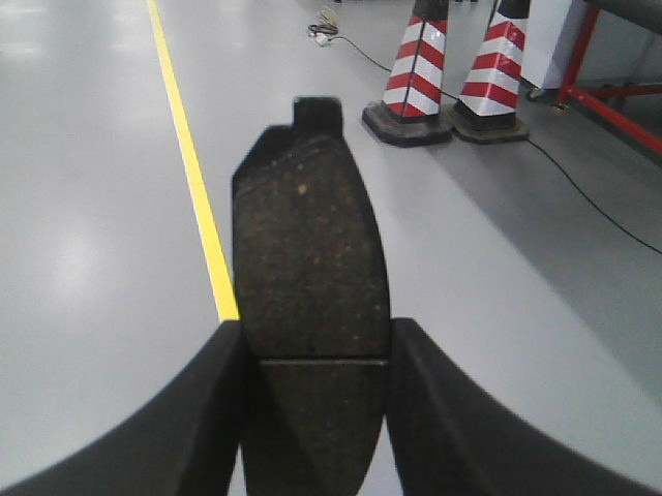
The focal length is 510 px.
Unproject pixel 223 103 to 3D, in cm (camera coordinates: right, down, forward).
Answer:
(-44.7, -59.0, 245.0)

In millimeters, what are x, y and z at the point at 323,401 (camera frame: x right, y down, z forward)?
(1, 43, 125)

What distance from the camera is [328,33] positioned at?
3.348 m

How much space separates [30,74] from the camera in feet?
8.339

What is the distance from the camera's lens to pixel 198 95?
2.501m

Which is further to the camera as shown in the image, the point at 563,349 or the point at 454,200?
the point at 454,200

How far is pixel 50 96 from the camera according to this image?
237.4 centimetres

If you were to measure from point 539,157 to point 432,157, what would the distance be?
1.606 ft

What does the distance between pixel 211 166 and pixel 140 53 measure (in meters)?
1.255

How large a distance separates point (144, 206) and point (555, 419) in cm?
140.3

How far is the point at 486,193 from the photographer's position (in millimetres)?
2017

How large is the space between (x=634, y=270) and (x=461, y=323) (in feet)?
2.329

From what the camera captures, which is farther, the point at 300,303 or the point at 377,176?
the point at 377,176

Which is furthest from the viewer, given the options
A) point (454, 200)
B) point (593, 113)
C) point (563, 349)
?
point (593, 113)

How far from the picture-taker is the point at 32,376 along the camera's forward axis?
123.4 centimetres

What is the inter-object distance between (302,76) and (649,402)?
2149 millimetres

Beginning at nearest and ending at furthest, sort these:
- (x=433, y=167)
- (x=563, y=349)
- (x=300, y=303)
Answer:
1. (x=300, y=303)
2. (x=563, y=349)
3. (x=433, y=167)

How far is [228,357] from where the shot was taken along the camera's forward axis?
0.109m

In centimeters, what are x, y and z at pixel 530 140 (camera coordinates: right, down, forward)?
(99.5, -40.5, 239.2)

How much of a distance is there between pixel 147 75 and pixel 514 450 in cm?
281.8

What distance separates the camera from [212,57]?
2893 millimetres

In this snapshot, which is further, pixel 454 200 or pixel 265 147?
pixel 454 200

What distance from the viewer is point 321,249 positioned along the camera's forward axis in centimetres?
12.1
